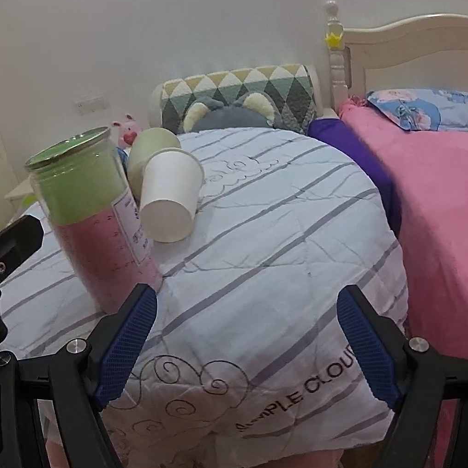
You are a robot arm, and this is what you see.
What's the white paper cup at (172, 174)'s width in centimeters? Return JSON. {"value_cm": 5.5}
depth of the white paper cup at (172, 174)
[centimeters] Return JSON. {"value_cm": 27.4}
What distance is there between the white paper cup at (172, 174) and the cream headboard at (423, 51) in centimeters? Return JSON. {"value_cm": 140.3}
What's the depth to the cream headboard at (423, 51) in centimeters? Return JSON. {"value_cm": 100.5}
